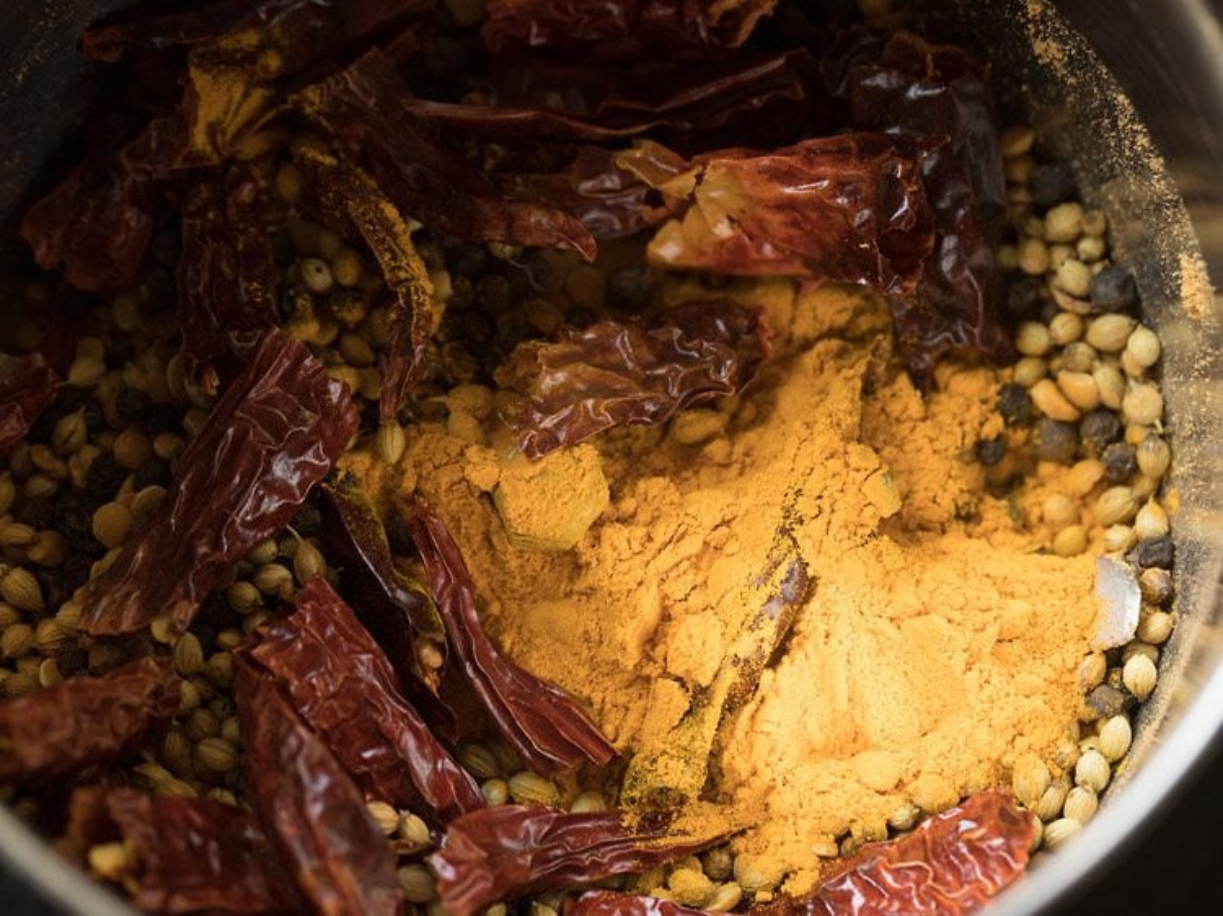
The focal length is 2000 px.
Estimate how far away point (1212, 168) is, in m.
0.200
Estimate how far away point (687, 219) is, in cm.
21.7
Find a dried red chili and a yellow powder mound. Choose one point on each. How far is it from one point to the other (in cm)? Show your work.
Dried red chili: at (894, 871), depth ≈ 20.0 cm
Yellow powder mound: at (873, 610), depth ≈ 20.9 cm
Offset across the image ≈ 2.5 cm
Depth offset = 20.9 - 20.0 = 0.9 cm
Straight-line distance = sqrt(offset across the image^2 + depth offset^2) = sqrt(2.5^2 + 0.9^2) = 2.7 cm
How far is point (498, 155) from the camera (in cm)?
21.8
